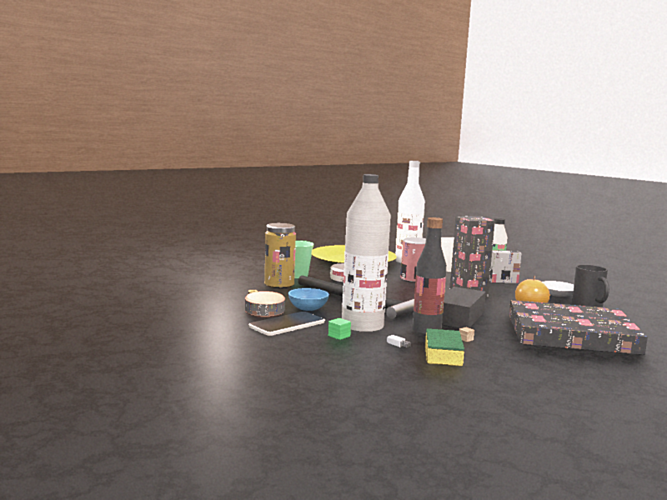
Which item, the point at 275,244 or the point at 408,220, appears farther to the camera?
the point at 408,220

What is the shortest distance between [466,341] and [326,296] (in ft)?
1.070

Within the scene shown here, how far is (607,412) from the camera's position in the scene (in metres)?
0.996

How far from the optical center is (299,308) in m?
1.438

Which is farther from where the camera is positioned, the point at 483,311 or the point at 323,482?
the point at 483,311

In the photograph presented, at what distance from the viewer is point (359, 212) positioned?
1.280 m

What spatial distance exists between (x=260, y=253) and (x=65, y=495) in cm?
130.3

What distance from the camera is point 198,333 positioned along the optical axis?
4.139 ft

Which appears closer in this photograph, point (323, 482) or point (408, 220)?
point (323, 482)

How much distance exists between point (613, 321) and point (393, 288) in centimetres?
53.0

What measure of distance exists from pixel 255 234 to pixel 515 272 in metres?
0.944

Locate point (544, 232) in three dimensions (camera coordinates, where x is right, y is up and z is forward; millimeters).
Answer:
(845, 68, 2615)

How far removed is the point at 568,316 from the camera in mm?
1357

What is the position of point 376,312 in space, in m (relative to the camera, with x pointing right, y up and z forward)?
(0.087, -0.127, 1.319)

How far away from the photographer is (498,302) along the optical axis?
1571mm

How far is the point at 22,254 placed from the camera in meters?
1.847

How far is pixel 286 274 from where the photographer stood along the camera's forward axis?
1.603 m
